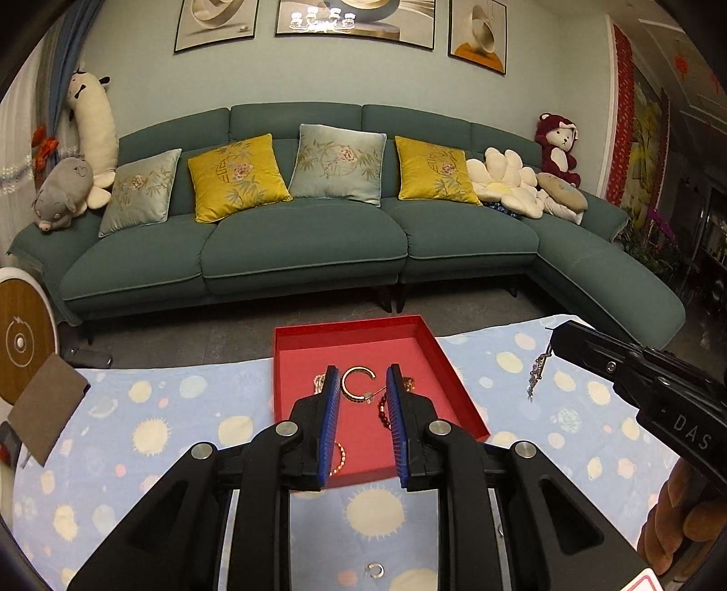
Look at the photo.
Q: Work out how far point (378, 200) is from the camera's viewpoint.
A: Around 121.5 cm.
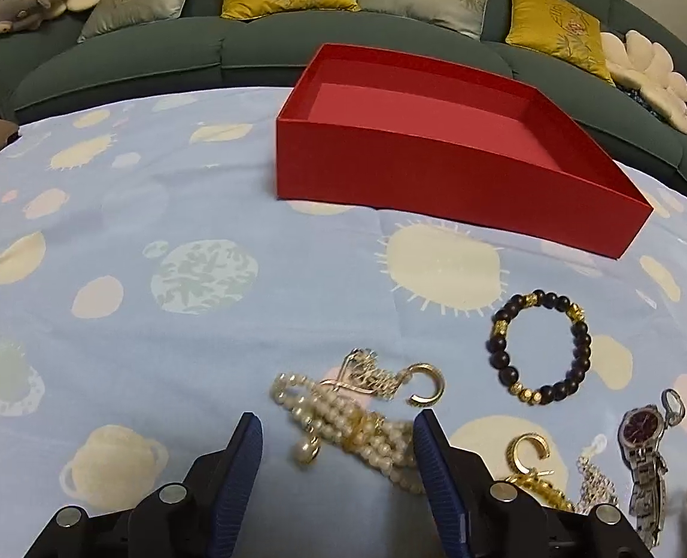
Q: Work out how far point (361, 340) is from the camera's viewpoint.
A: Around 14.8 cm.
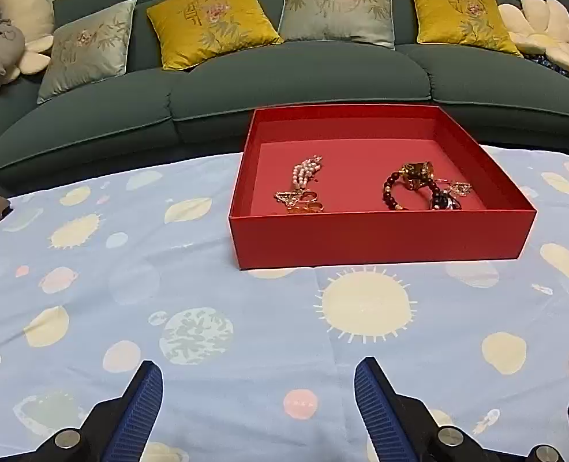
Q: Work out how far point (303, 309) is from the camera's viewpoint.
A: Around 24.0 cm.
